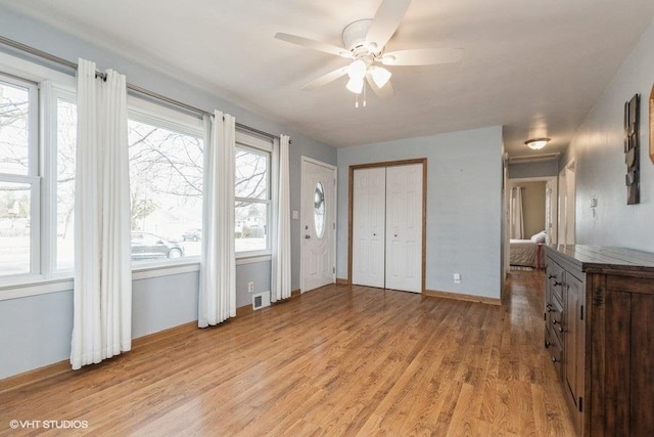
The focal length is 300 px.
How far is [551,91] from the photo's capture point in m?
3.11

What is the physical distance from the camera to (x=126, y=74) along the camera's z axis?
2.57m

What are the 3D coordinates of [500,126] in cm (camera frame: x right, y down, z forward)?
(238, -127, 417)

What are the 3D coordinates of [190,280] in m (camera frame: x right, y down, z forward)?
(-1.41, 0.64, 3.12)

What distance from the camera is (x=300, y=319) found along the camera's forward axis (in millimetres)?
3480

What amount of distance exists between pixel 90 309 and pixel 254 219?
2059mm

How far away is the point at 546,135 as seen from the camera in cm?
466

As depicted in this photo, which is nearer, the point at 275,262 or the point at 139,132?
the point at 139,132

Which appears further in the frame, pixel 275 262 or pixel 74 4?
pixel 275 262

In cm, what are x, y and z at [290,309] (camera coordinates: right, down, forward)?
(-46, 116, 387)

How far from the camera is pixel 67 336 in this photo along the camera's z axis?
7.36ft

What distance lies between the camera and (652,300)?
4.33 ft

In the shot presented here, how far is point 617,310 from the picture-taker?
4.51 feet

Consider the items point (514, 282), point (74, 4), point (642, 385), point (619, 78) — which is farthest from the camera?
point (514, 282)

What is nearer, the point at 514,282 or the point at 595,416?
the point at 595,416

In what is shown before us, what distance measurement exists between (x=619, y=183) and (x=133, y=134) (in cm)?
425

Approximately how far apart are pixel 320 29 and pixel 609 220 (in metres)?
3.05

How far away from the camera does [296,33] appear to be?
7.23ft

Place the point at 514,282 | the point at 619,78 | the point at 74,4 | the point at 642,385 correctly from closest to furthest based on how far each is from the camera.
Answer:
the point at 642,385 < the point at 74,4 < the point at 619,78 < the point at 514,282

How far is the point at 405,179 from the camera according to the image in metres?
4.97

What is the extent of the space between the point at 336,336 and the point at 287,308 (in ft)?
3.60

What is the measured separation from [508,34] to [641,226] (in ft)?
5.39

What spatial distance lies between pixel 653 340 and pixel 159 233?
3493 millimetres
